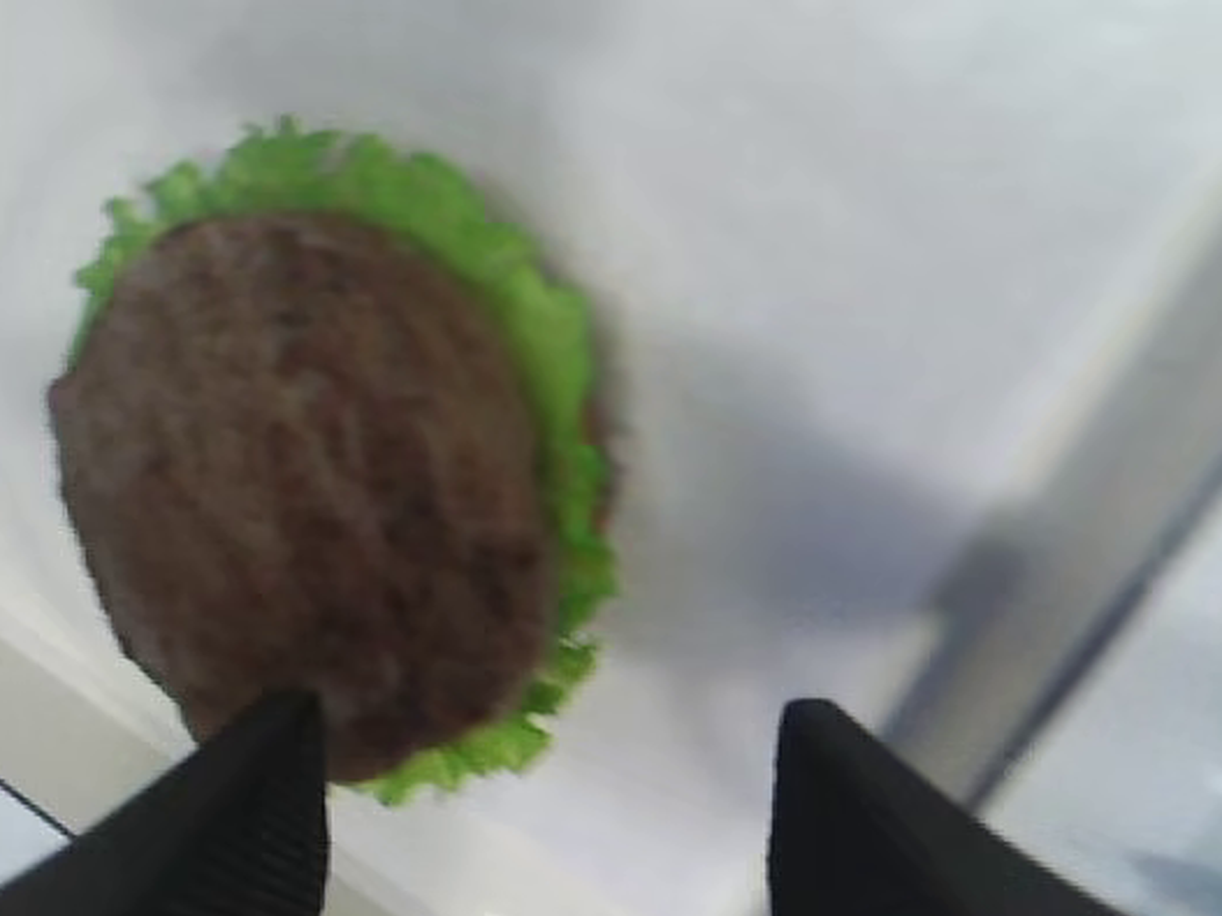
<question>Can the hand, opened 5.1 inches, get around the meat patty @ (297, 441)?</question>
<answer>Yep</answer>
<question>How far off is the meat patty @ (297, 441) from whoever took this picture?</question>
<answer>The camera is 15.3 centimetres from the meat patty @ (297, 441).</answer>
